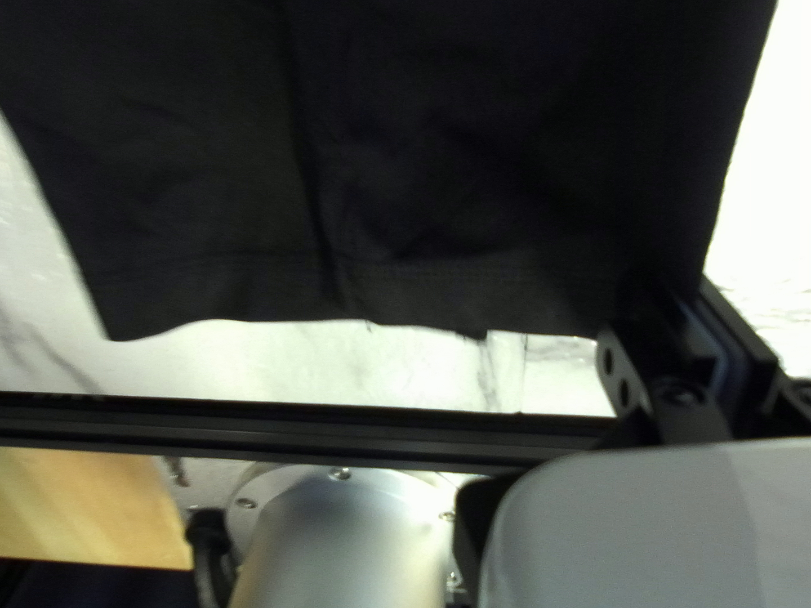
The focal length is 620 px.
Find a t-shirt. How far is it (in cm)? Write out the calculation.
Pixel: (410, 192)
Opposite edges: (34, 170), (726, 170)
Span in the image = 726 - 34 = 692 px
Real span ≈ 19.2 cm
Depth = focal length · real span / span in the image = 620 · 19.2 / 692 = 17.2 cm
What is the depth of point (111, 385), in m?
0.263
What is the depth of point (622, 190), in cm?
16.3
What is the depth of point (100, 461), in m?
0.310
